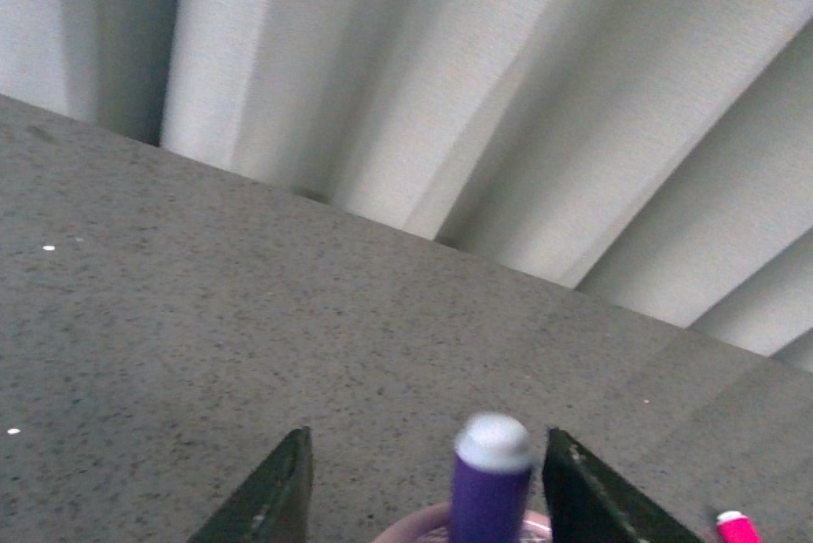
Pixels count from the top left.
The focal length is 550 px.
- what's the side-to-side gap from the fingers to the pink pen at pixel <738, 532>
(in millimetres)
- right: 199 millimetres
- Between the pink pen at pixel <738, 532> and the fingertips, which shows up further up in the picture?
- the fingertips
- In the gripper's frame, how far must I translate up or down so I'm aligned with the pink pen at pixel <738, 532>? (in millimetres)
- down: 183 millimetres
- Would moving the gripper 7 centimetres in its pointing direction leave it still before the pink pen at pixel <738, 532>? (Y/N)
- Y
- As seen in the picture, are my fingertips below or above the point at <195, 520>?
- above
